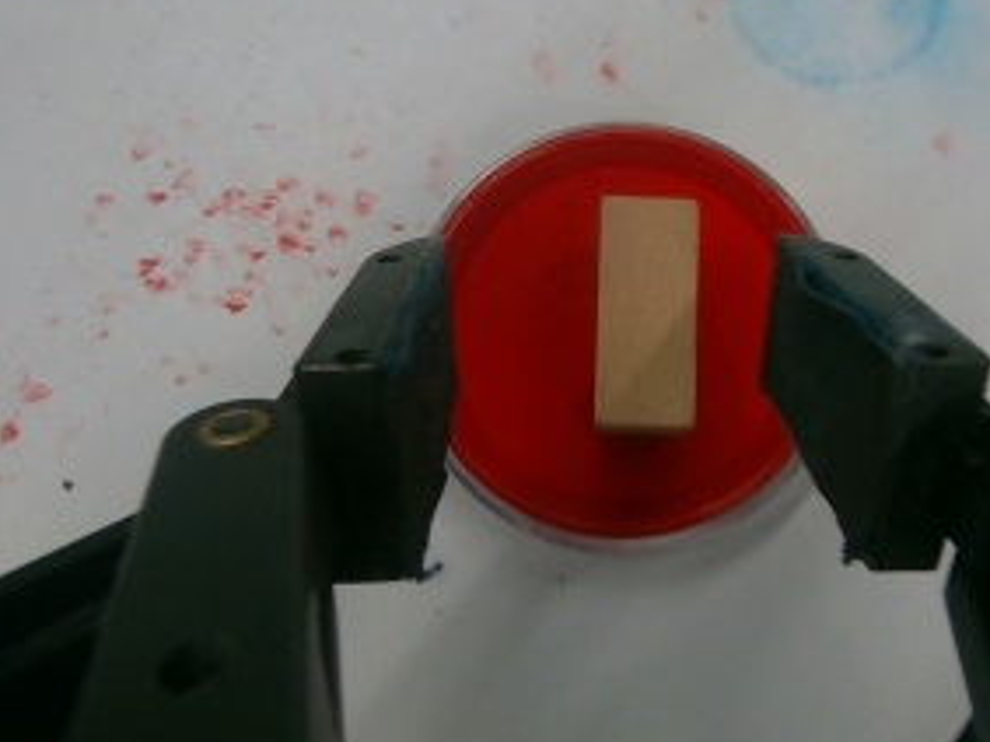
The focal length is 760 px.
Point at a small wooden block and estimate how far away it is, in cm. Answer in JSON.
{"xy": [652, 316], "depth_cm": 11.0}
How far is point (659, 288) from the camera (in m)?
0.110
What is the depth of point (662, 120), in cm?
16.0
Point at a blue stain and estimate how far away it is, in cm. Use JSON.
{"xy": [841, 5], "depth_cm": 16.2}
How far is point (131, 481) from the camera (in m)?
0.152
